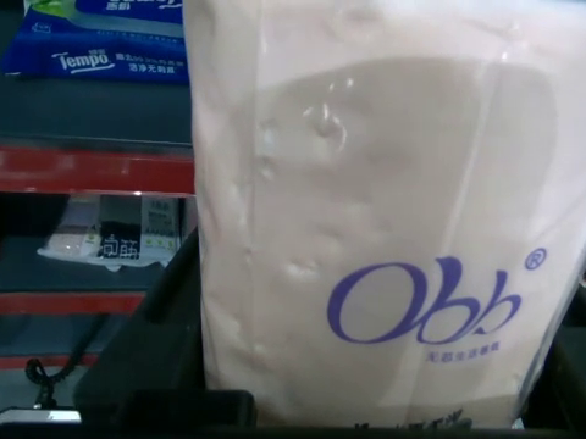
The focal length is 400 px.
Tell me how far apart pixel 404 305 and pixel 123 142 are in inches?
12.13

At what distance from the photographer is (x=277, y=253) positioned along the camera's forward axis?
63 millimetres

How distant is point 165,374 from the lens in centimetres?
7.0

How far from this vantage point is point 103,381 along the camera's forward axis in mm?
69

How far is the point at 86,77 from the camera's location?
0.344 metres

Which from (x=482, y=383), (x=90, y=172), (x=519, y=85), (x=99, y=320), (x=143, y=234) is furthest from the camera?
(x=99, y=320)

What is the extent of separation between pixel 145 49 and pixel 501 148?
334 mm

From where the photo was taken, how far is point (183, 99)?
1.144ft

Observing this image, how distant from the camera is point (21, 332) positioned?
39.14 inches

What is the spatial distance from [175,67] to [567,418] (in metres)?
0.349

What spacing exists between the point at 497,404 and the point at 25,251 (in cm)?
78.3

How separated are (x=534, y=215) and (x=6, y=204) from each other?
83.0 cm

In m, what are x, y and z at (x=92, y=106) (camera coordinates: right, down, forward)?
(-0.163, -0.092, 0.335)

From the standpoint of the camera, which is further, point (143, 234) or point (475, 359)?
point (143, 234)

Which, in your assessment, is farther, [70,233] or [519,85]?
[70,233]

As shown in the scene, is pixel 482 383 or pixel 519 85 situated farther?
pixel 482 383

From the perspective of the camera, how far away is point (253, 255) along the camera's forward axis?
6.5 centimetres

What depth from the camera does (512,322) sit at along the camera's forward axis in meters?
0.067

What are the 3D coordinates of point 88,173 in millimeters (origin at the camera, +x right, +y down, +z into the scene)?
(-162, -37, 329)

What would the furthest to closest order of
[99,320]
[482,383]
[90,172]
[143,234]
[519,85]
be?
[99,320] > [143,234] > [90,172] > [482,383] > [519,85]

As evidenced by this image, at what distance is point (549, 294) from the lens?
0.066m

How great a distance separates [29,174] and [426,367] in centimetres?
34.9

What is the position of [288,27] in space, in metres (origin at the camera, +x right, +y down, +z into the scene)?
(0.000, -0.026, 0.053)
